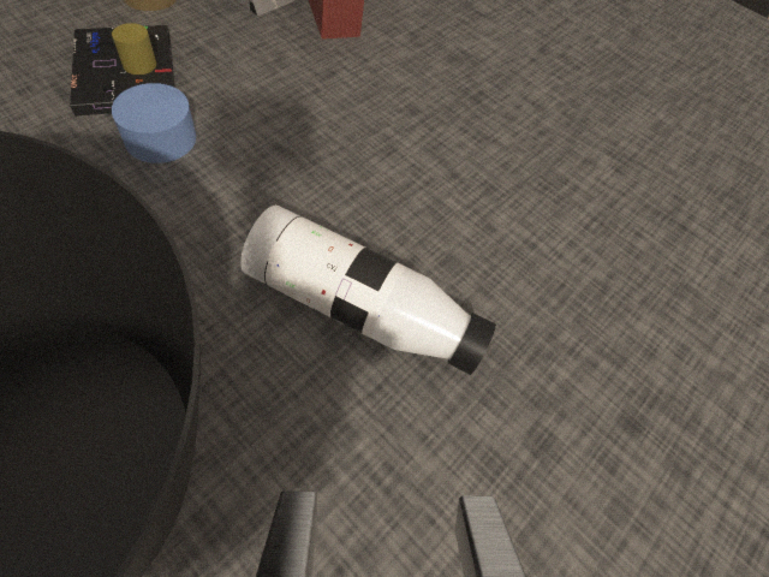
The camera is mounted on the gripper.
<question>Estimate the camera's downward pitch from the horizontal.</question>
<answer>58°</answer>
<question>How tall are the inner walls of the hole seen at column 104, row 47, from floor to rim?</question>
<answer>0.3cm</answer>
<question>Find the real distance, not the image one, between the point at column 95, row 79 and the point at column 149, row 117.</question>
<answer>7.6cm</answer>
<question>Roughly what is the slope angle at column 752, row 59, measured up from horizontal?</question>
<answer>0°</answer>
